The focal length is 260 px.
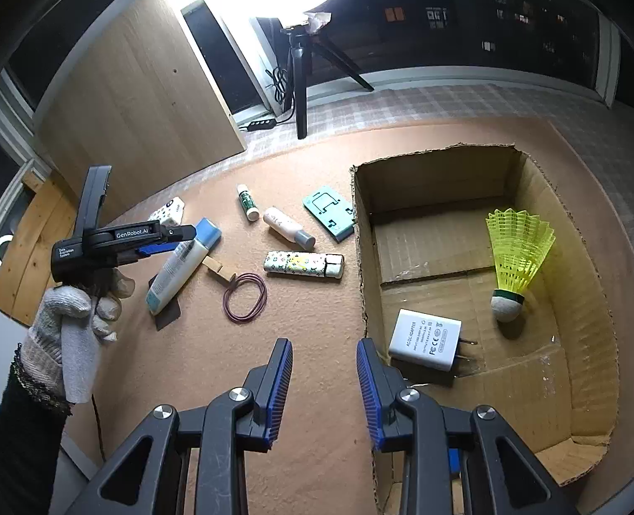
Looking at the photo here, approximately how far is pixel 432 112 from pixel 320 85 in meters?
0.243

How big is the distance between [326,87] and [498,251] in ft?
1.508

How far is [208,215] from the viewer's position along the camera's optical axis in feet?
1.169

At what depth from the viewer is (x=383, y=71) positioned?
16.13 inches

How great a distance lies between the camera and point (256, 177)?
360mm

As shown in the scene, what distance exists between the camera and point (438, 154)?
191mm

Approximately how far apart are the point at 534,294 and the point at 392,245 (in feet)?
0.450

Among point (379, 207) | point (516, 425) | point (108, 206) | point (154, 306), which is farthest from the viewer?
point (108, 206)

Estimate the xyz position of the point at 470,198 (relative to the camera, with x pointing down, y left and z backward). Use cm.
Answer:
(-6.2, -15.2, -22.1)

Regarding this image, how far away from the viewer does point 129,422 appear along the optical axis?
0.222m

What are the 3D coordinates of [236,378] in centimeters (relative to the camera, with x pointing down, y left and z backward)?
(11.2, 7.7, -21.4)

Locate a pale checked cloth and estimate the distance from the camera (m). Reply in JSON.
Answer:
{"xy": [468, 99], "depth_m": 0.329}

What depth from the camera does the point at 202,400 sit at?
0.212m

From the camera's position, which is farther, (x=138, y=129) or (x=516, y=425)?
(x=138, y=129)

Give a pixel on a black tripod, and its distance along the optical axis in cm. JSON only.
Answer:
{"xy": [301, 74], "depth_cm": 32.6}

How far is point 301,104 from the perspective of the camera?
355 mm

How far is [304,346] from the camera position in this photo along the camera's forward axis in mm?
210

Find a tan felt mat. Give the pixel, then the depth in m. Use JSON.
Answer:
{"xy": [314, 365], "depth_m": 0.198}

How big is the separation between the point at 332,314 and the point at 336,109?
36.9 centimetres

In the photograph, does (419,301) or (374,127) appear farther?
(374,127)
